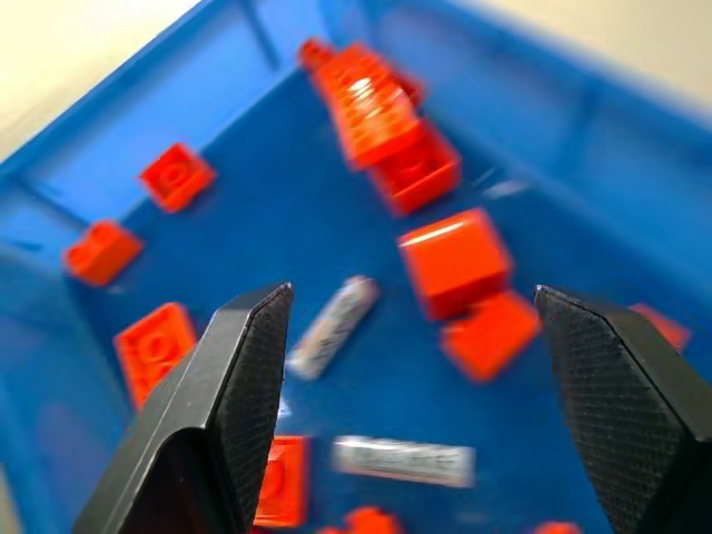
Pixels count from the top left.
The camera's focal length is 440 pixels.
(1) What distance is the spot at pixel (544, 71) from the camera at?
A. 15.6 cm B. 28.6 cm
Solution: A
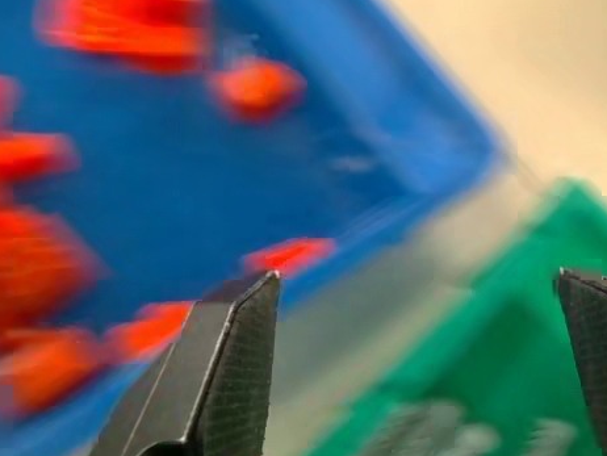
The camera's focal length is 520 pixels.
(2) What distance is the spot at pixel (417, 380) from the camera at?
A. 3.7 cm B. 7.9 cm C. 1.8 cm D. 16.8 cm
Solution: D
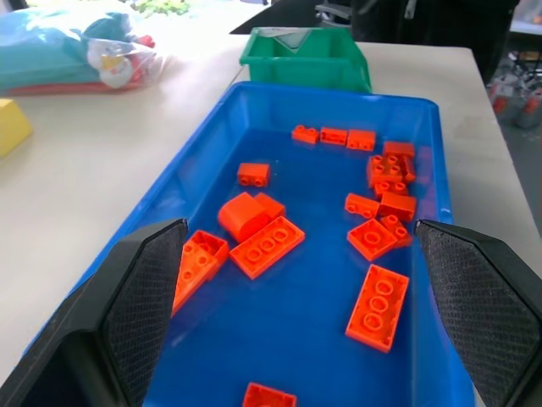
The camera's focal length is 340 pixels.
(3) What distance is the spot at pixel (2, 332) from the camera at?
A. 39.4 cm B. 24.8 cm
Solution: B
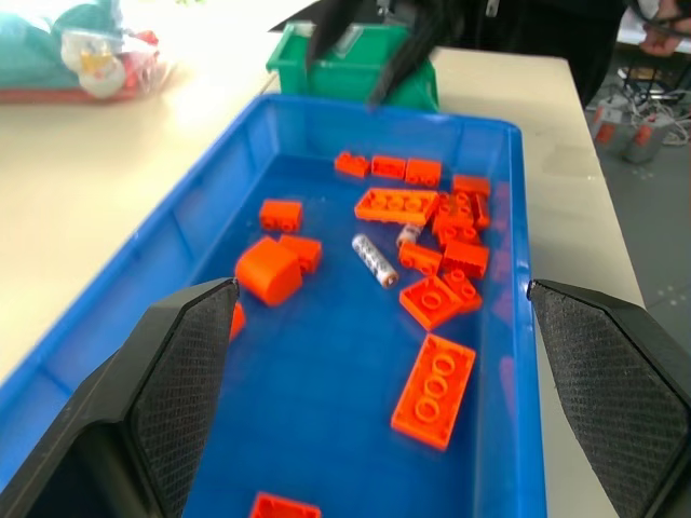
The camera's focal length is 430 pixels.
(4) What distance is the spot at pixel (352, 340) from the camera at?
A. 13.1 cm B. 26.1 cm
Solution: B
